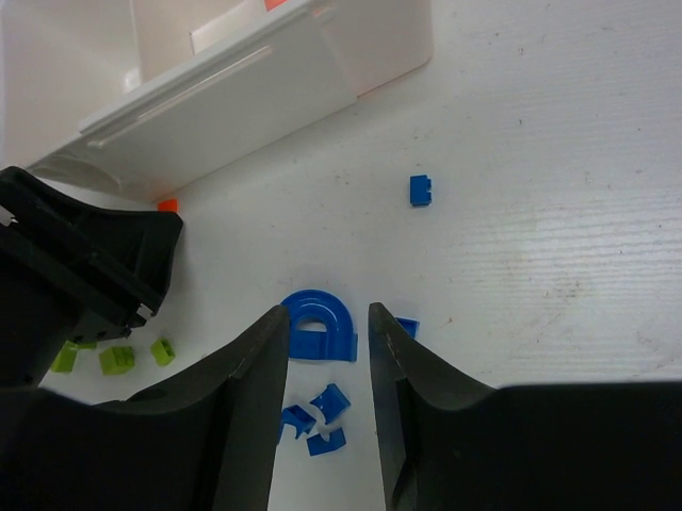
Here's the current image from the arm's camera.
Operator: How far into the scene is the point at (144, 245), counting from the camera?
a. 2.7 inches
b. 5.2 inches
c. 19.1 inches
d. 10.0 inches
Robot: d
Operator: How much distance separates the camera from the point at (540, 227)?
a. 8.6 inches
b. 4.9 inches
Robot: a
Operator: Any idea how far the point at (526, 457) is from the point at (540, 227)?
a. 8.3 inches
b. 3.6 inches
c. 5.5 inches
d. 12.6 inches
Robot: a
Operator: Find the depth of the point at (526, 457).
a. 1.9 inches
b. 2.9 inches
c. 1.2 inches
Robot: c
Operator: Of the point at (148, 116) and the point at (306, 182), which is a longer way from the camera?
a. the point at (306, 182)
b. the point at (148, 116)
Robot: a
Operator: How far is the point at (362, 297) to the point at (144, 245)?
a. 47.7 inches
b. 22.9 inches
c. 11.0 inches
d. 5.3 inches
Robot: d
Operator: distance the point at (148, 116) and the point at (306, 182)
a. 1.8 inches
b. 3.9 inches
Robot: b
